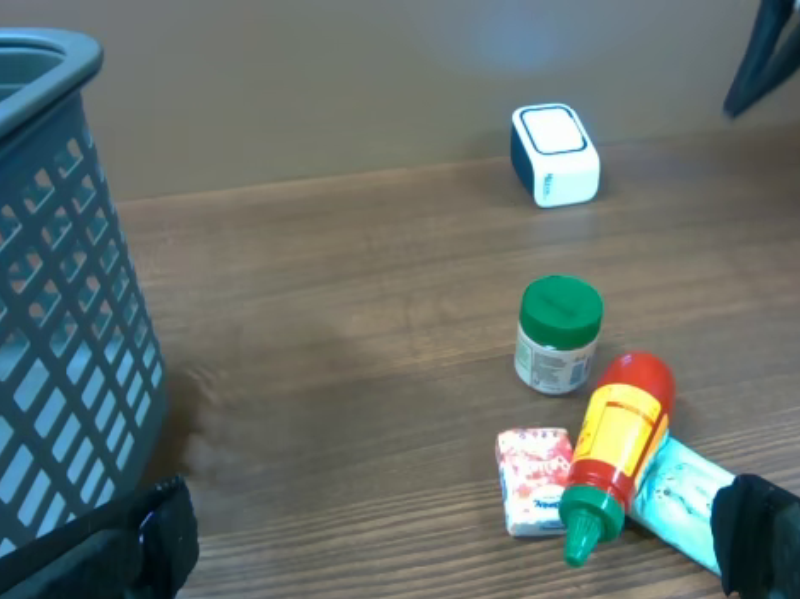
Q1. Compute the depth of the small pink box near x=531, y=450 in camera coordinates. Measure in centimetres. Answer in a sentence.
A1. The small pink box near x=531, y=450 sits 41.1 centimetres from the camera.

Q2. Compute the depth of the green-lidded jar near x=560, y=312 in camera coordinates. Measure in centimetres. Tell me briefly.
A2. The green-lidded jar near x=560, y=312 sits 43.9 centimetres from the camera.

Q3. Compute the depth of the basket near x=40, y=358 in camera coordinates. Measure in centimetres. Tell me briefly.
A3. The basket near x=40, y=358 sits 27.7 centimetres from the camera.

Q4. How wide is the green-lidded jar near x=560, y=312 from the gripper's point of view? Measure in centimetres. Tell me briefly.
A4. The green-lidded jar near x=560, y=312 is approximately 5.9 centimetres in width.

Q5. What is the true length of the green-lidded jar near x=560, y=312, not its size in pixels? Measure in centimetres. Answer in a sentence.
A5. The length of the green-lidded jar near x=560, y=312 is about 10.0 centimetres.

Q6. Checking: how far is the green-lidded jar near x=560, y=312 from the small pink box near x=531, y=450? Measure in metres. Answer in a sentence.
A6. The straight-line distance between the green-lidded jar near x=560, y=312 and the small pink box near x=531, y=450 is 0.109 metres.

